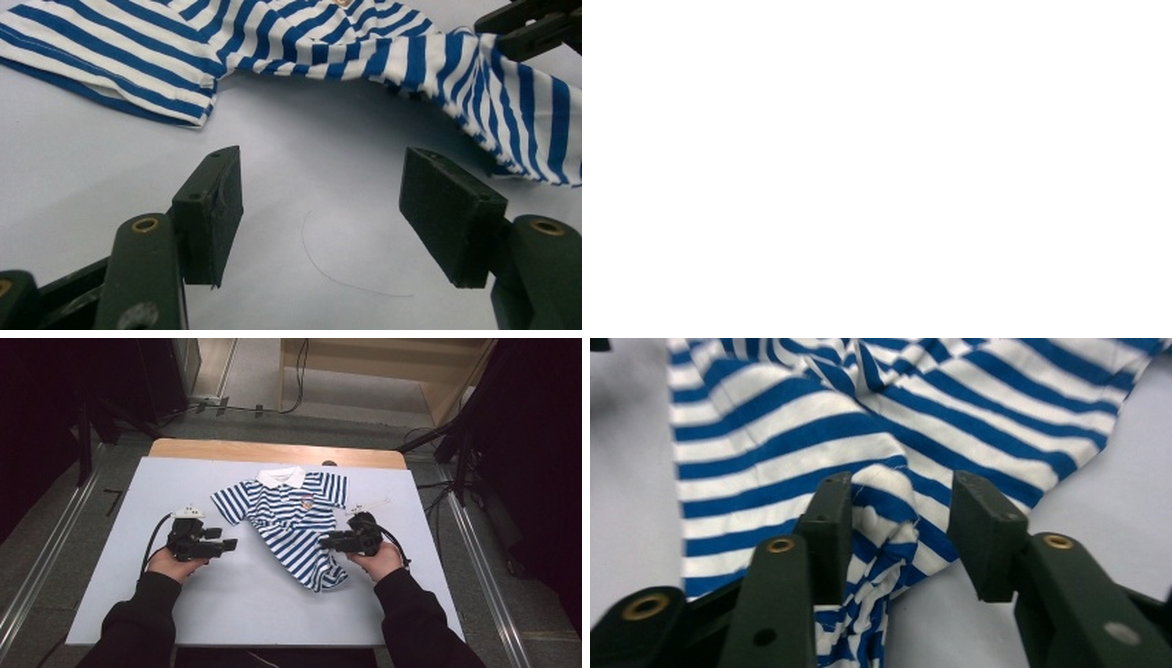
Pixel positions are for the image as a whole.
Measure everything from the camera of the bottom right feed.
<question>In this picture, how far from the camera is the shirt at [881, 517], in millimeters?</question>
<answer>Roughly 105mm.</answer>
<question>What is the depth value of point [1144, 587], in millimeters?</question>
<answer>Looks like 111mm.</answer>
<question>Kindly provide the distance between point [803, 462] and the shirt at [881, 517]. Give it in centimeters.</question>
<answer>5.8cm or so.</answer>
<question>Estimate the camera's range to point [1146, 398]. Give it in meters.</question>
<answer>0.134m, roughly.</answer>
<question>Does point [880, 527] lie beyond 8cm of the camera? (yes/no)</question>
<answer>Yes</answer>
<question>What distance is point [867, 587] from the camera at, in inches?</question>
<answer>Depth: 4.2in.</answer>
